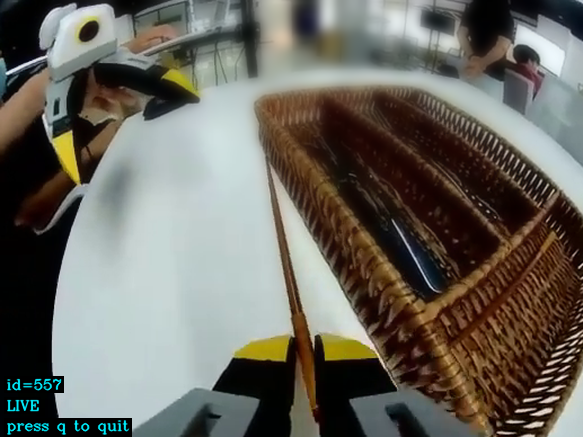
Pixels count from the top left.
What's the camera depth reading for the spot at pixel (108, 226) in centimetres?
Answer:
around 18.9 centimetres
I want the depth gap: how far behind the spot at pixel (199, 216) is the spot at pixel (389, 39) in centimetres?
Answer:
around 344.8 centimetres
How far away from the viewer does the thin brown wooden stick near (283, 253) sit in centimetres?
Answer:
around 15.9 centimetres
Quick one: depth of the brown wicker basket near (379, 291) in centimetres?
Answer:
around 9.5 centimetres
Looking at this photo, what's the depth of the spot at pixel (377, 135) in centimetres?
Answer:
around 19.0 centimetres
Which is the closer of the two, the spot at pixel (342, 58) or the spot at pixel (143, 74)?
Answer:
the spot at pixel (143, 74)
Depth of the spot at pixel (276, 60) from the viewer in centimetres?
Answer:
around 386.1 centimetres
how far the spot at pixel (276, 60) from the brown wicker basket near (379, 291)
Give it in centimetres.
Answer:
around 488.0 centimetres
